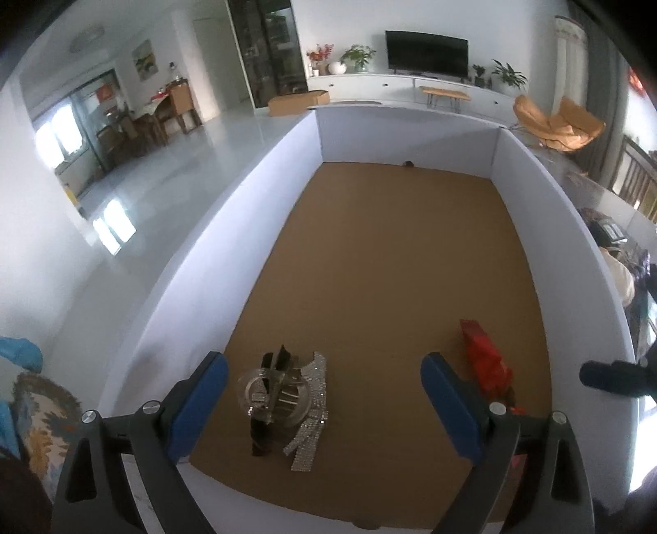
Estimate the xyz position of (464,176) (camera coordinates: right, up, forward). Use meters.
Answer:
(0.233, 0.180, 0.343)

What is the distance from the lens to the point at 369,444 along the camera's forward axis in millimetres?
157

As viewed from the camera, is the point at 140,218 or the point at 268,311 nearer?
the point at 268,311

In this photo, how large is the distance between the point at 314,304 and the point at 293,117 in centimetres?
276.8

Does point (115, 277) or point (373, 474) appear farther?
point (115, 277)

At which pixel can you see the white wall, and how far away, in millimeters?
(255, 205), 245 millimeters

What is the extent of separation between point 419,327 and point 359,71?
3100 mm

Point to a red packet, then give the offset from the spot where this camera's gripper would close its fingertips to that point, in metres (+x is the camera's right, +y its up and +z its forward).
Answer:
[486, 362], offset (0.126, -0.024, 0.028)

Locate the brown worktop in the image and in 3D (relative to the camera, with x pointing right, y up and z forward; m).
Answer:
[390, 246], at (0.075, 0.043, 0.270)

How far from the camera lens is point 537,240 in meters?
0.21

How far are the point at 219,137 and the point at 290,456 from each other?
314.9 centimetres

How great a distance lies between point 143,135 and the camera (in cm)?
264.6

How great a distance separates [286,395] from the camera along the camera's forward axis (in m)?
0.18

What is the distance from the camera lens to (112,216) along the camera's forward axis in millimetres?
1876

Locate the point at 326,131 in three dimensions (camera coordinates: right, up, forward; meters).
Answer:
(0.006, 0.244, 0.349)

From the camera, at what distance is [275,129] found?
2.19 meters

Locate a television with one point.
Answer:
(427, 54)

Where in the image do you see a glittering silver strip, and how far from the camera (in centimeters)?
(313, 406), 17.6 centimeters

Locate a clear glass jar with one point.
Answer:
(272, 394)

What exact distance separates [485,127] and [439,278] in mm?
261

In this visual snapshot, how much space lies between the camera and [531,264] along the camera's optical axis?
22.1 centimetres

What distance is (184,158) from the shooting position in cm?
230.0

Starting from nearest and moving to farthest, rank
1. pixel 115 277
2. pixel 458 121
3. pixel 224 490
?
pixel 224 490, pixel 458 121, pixel 115 277
